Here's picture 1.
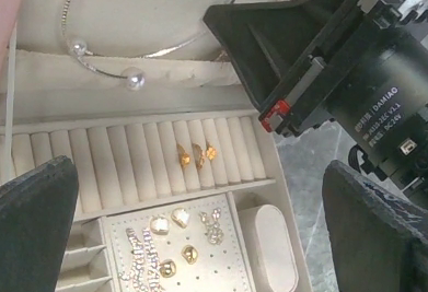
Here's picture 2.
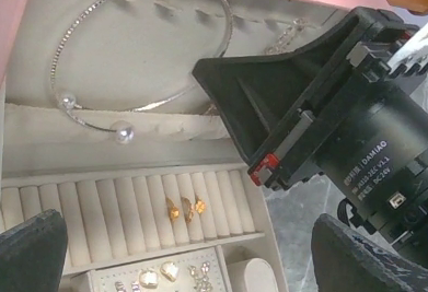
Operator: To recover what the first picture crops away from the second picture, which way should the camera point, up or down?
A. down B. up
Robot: B.
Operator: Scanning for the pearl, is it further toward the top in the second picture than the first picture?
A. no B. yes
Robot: A.
